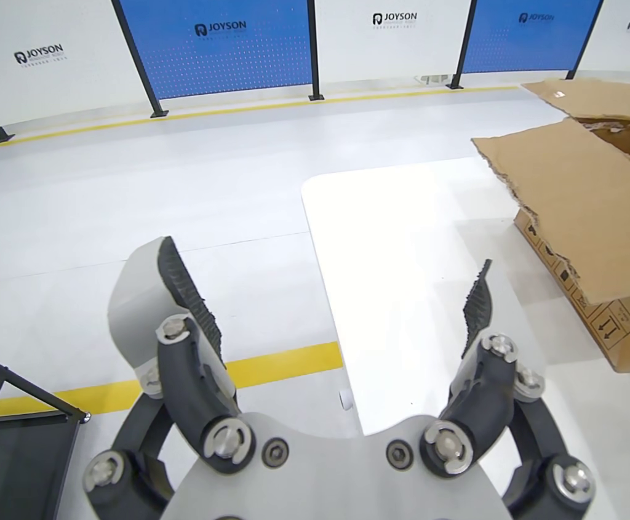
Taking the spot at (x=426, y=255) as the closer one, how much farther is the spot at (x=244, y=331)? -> about 0.73 m
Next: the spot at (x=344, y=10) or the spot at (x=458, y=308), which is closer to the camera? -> the spot at (x=458, y=308)
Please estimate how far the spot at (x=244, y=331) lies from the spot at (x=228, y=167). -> about 1.21 m
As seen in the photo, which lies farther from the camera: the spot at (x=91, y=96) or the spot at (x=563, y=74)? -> the spot at (x=563, y=74)
